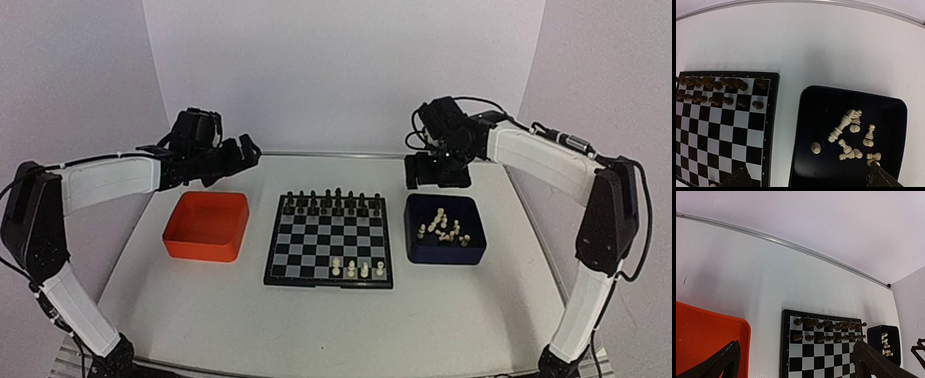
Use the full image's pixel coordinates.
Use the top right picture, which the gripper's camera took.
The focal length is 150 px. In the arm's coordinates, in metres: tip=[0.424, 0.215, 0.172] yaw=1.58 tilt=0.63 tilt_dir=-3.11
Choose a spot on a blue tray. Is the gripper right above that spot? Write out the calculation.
Blue tray: pixel (812, 174)
Going straight down, the gripper lands at: (809, 146)
Error right in the picture: about 0.005 m
Error up in the picture: about -0.057 m
Picture right, in the arm's axes = (cos(yaw), sin(yaw)) = (cos(1.58), sin(1.58)) = (-0.009, 1.000)
Picture up, in the arm's axes = (-sin(yaw), cos(yaw)) = (-1.000, -0.009)
Move = error right * picture right + error up * picture up = 0.005 * (-0.009, 1.000) + (-0.057) * (-1.000, -0.009) = (0.057, 0.006) m
New position = tip + move = (0.424, 0.215) + (0.057, 0.006) = (0.481, 0.221) m
Length of the move = sqrt(0.057^2 + 0.006^2) = 0.057 m
Lined up (within 0.02 m)? 0.057 >= 0.02, so no
